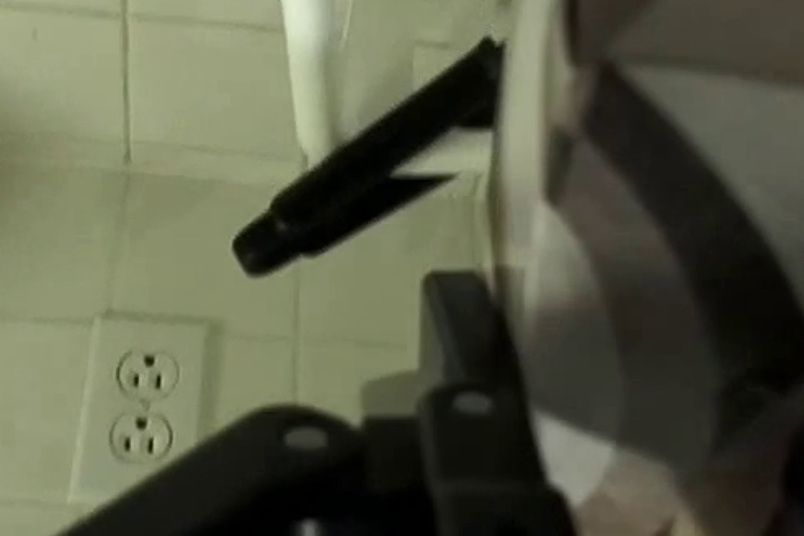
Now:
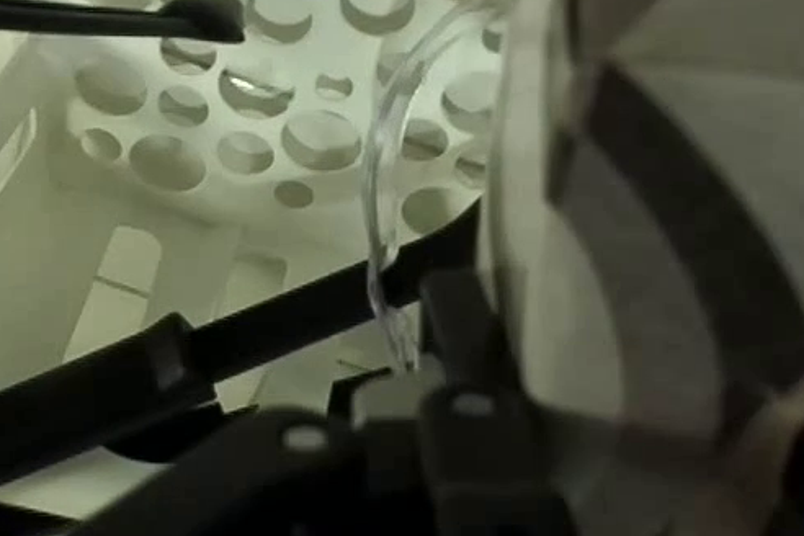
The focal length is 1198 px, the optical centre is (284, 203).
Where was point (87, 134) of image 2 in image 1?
out of view
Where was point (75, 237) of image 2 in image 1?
[394, 13]
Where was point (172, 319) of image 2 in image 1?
[486, 40]
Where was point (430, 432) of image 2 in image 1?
on the gripper
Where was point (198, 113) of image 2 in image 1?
out of view
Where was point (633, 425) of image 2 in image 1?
on the gripper
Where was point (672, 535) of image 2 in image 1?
on the gripper
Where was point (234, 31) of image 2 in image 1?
out of view
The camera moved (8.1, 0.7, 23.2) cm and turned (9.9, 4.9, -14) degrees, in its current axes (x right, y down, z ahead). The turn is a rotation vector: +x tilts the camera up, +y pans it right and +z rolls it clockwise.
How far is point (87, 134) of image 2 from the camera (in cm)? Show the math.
Same point in image 1: out of view, so can't triangulate
Depth ≈ 39.6 cm
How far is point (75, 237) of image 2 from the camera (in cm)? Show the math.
Same point in image 1: (394, 13)
Lens distortion: small
Without the rotation = (394, 13) rotated by (-9.9, -4.9, 14) degrees = (308, 239)
Shift in x = 308 − 75 = 233 px
Pixels from centre = 308 − 284 = 24 px
Depth = (focal length × move right − pixels from centre × move ahead) / shift = (1198 × 8.1 − 24 × 23.2) / 233 = (9703.8 − 556.8) / 233 = 9147 / 233 = 39.3 cm
